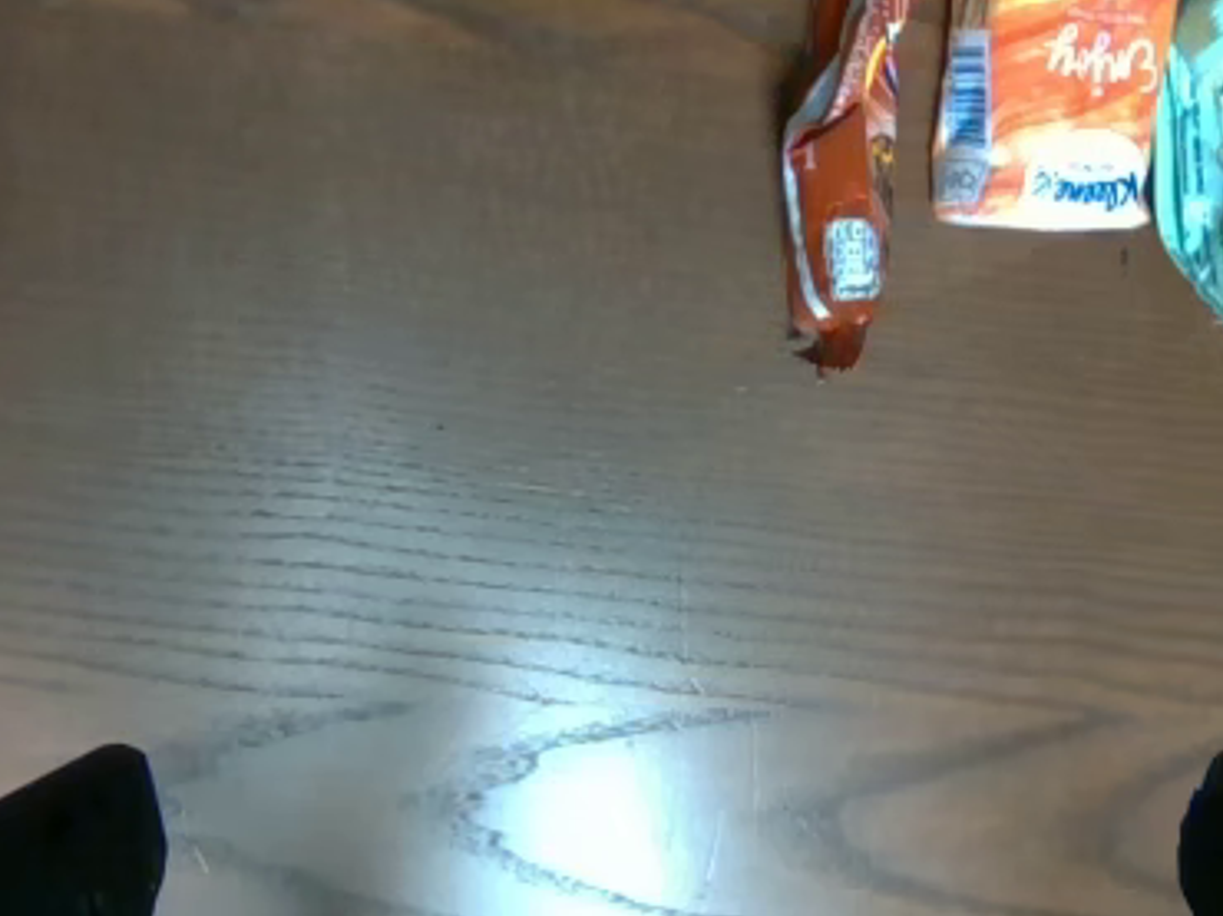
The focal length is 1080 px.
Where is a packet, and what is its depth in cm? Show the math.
Pixel: (1062, 24)
Edges: (950, 64), (1160, 88)
Span in the image = √((1160 - 950)² + (88 - 64)²) = 211 px
True span ≈ 5.2 cm
Depth = focal length × true span / span in the image = 1080 × 5.2 / 211 = 26.6 cm
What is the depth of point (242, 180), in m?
0.271
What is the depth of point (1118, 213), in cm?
27.1
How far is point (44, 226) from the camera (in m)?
0.267
